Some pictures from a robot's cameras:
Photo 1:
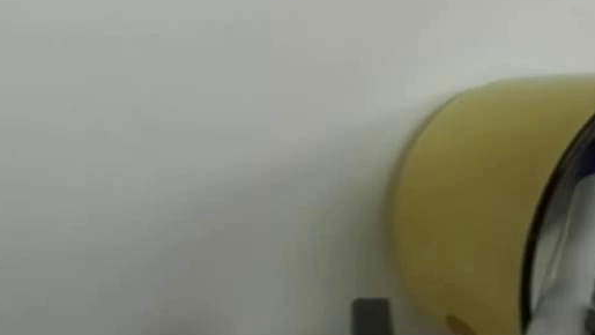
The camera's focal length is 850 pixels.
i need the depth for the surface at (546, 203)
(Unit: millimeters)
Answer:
179mm.
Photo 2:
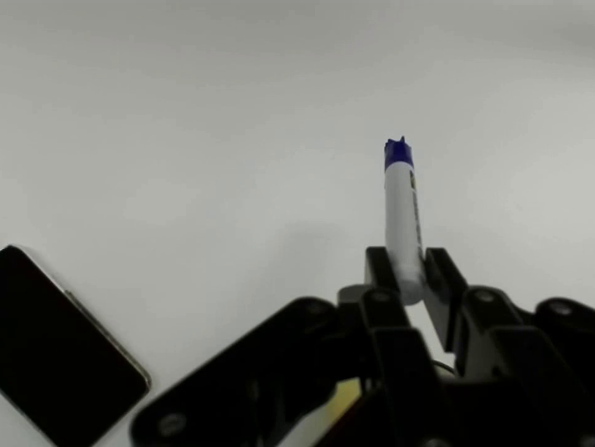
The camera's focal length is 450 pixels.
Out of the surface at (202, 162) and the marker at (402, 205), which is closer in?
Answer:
The marker at (402, 205) is in front.
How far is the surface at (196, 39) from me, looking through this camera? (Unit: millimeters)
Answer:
That's 397mm.
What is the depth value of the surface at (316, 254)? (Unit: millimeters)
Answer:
Roughly 384mm.
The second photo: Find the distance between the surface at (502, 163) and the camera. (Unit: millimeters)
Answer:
Maybe 428mm.
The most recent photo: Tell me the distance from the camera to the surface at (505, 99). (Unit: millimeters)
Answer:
440mm, roughly.
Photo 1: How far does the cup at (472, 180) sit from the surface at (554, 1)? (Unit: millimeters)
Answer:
Roughly 91mm.
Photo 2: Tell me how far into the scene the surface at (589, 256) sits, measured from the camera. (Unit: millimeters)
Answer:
Around 428mm.
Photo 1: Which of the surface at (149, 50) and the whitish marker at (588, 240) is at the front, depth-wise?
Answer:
The whitish marker at (588, 240), by the look of it.
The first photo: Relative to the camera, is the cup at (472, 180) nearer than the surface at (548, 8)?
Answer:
yes
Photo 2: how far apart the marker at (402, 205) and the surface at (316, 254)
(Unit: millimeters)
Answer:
roughly 195mm
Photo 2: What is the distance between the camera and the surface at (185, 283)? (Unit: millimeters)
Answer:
I'd say 363mm.
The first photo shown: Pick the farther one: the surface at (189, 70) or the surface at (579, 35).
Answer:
The surface at (579, 35) is the more distant one.
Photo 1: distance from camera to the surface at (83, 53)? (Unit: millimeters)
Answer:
It's about 221mm away.
